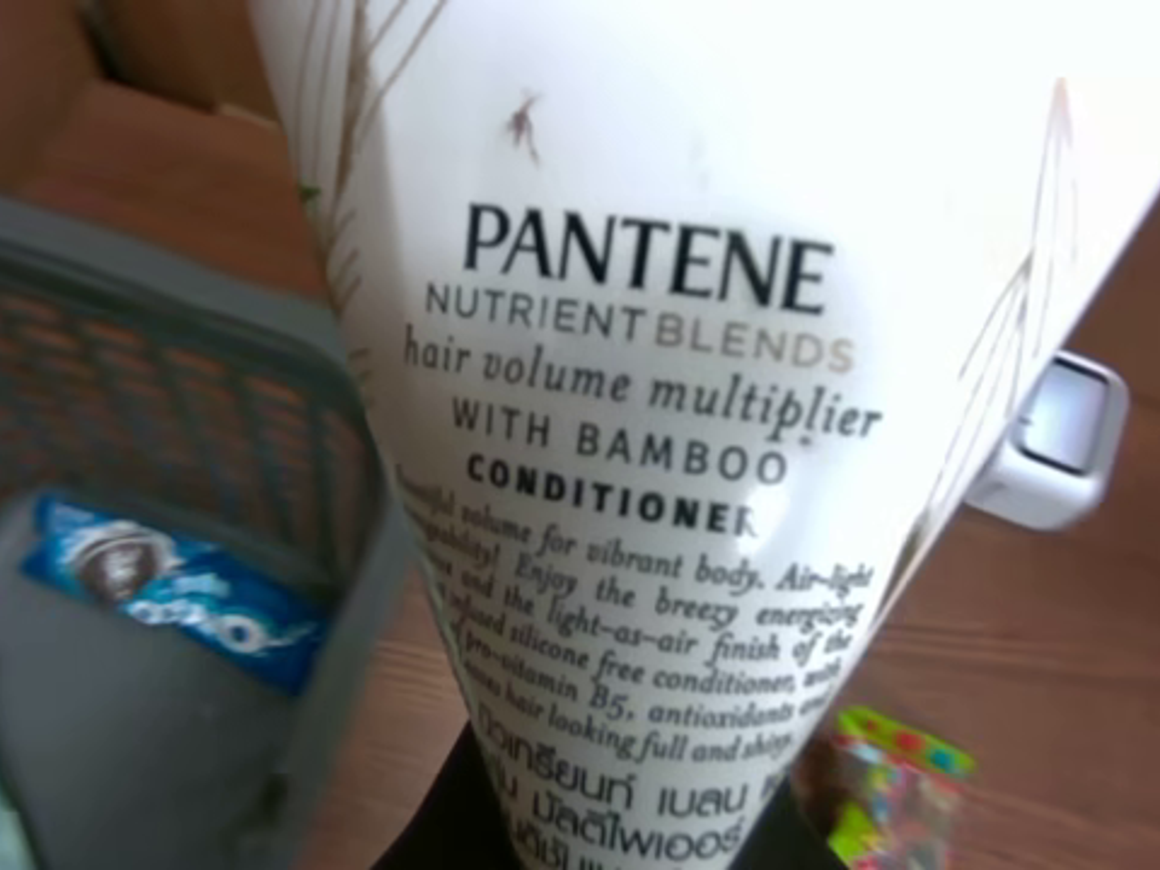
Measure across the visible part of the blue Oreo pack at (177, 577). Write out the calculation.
Actual span ≈ 5.2 cm
Endpoints: (156, 625), (194, 539)
Span in the image = √((194 - 156)² + (625 - 539)²) = 94 px
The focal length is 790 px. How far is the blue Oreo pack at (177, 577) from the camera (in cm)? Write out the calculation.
Distance = focal length × actual span / span in the image = 790 × 5.2 / 94 = 43.7 cm
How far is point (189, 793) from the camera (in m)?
0.44
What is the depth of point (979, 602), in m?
0.62
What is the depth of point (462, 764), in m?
0.07
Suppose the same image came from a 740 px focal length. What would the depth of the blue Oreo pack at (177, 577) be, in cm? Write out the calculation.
Distance = focal length × actual span / span in the image = 740 × 5.2 / 94 = 40.9 cm
